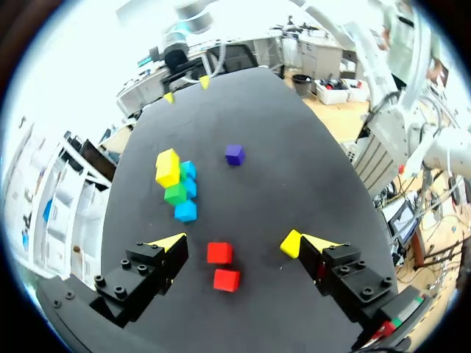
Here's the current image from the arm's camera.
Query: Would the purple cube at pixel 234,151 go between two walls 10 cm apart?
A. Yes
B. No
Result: A. Yes
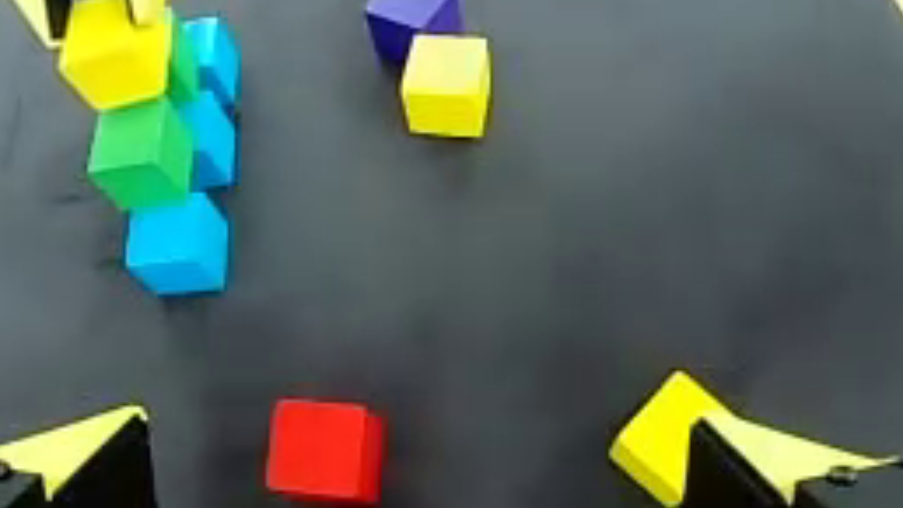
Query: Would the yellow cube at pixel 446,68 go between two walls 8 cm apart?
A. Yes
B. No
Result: A. Yes
